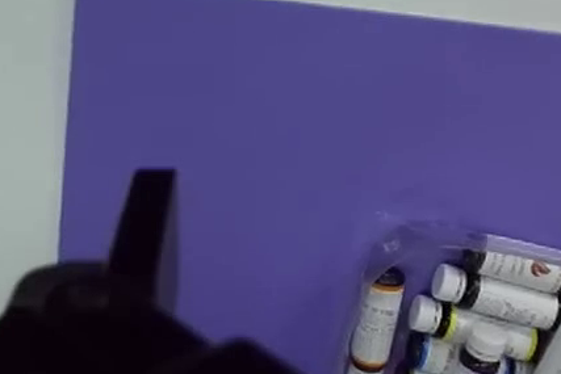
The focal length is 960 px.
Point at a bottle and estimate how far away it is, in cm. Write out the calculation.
Position in the image: (493, 297)
Edge pixels: (433, 280), (556, 317)
Apparent span = sqrt((556 - 433)**2 + (317 - 280)**2) = 128 px
Real span ~ 7.6 cm
Depth = focal length * real span / apparent span = 960 * 7.6 / 128 = 57.0 cm
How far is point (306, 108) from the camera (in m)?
0.565
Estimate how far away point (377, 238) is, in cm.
59.5
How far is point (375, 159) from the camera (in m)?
0.577
